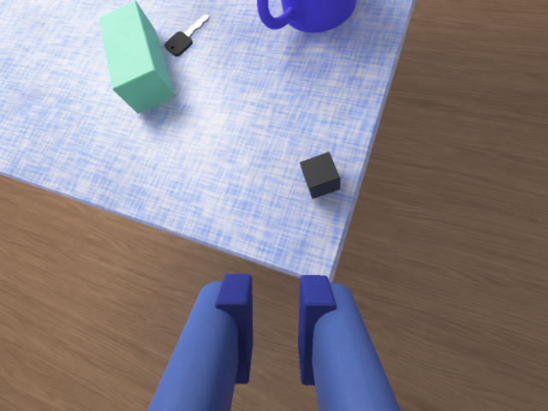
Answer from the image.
am i left of the key at column 182, row 38
True or false?

False.

How far do the fingertips need to slide left or right to match up with the cube at column 320, row 175? No need to be exact.

3 centimetres to the right.

from the fingertips, is the block at column 135, row 58 under 60 centimetres away
True or false?

True.

Want to know: the surface at column 37, row 105 or the surface at column 399, row 15, nearer the gripper tips?

The surface at column 399, row 15.

The gripper should point straight at the surface at column 299, row 23. How far must it move in each in-plane direction? No need to be exact.

2 centimetres to the right, 14 centimetres up.

Advance the TCP 10 centimetres along its approach direction: would it remain short of the key at column 182, row 38? True or false?

True.

Up or down from the gripper's aim in the wrist cam: how far to the cube at column 320, row 175? No need to be exact.

1 centimetre up.

Question for the scene: gripper goes 11 centimetres ahead in its facing direction — is the cube at column 320, row 175 still beyond it? True or false?

True.

